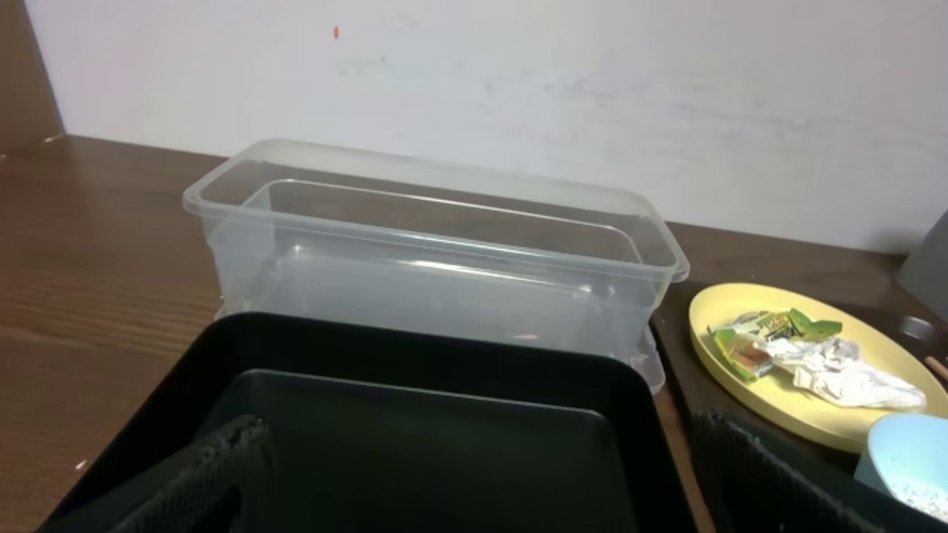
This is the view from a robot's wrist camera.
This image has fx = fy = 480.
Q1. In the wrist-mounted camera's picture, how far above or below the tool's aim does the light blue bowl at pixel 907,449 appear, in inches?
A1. down by 6.0 in

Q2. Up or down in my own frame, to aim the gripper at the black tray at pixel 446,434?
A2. down

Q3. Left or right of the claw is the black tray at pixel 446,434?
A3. left

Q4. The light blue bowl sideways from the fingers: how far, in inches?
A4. right by 10.2 in

